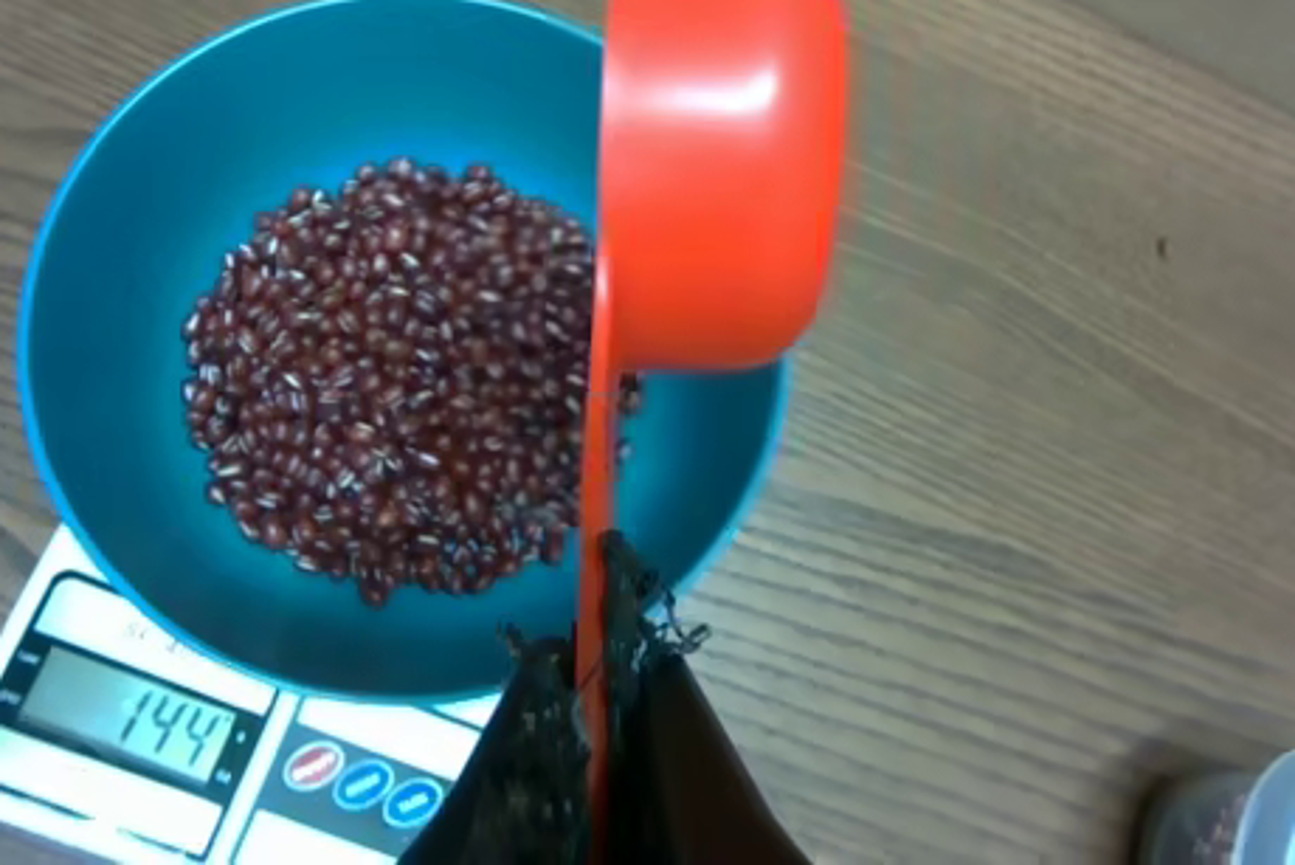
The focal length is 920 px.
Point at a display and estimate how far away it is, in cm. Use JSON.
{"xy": [102, 705], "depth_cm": 24.1}
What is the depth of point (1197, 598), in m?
0.334
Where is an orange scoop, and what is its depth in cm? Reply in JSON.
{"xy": [727, 57], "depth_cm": 9.8}
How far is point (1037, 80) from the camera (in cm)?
39.5
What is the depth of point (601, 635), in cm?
8.4
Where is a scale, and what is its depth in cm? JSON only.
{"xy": [133, 750], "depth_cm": 24.1}
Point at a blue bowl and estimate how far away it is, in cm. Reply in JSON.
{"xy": [446, 77], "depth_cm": 24.9}
